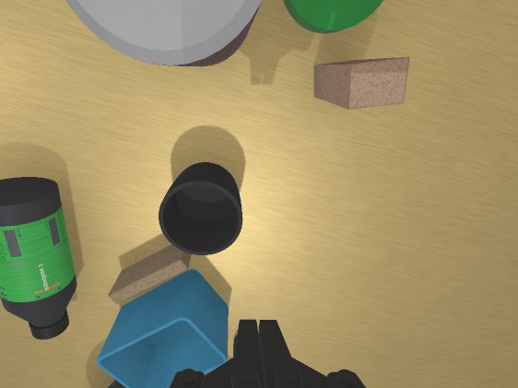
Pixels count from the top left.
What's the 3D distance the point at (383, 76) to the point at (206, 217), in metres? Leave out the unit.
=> 0.156
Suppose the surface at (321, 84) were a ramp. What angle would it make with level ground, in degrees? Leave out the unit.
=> 90
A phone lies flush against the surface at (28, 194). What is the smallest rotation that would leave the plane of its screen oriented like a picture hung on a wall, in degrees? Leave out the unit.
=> 0
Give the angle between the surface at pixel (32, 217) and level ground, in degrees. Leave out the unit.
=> 50
